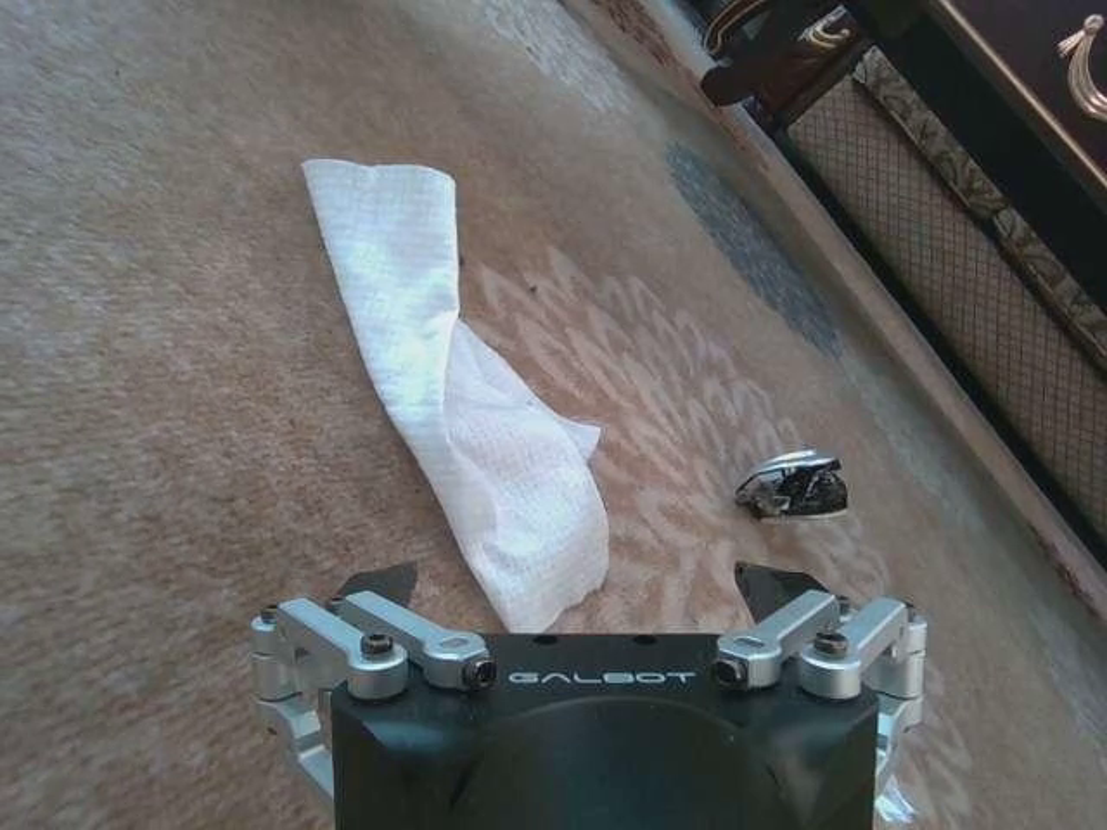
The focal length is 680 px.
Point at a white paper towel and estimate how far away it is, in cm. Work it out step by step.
Position in the image: (502, 459)
Edge pixels: (357, 165), (585, 594)
Apparent span = sqrt((585 - 357)^2 + (594 - 165)^2) = 486 px
Actual span ≈ 21.0 cm
Depth = focal length * actual span / apparent span = 680 * 21.0 / 486 = 29.4 cm
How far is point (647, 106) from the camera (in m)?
0.96
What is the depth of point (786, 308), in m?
0.85
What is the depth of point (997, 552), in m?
0.90
